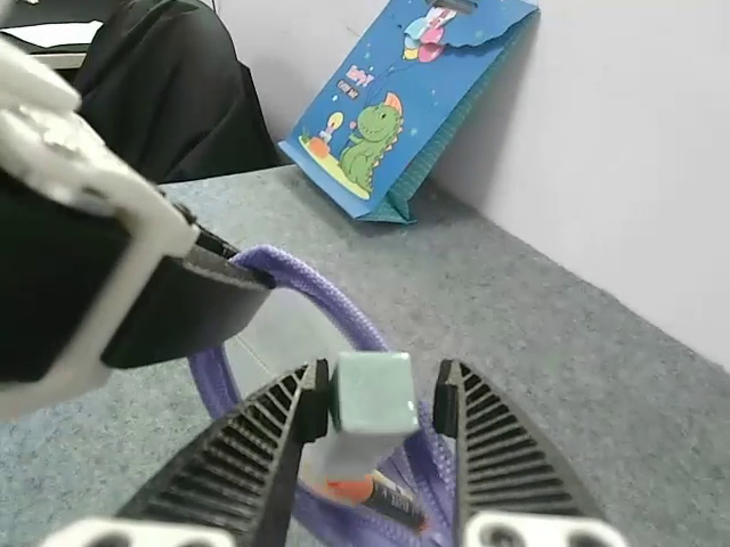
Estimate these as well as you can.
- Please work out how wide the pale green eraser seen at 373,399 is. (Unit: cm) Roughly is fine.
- 2 centimeters
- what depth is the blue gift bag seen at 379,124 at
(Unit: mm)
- 536 millimeters
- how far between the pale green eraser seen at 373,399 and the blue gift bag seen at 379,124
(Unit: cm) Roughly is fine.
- 46 centimeters
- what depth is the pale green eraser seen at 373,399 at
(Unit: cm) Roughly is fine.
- 12 centimeters
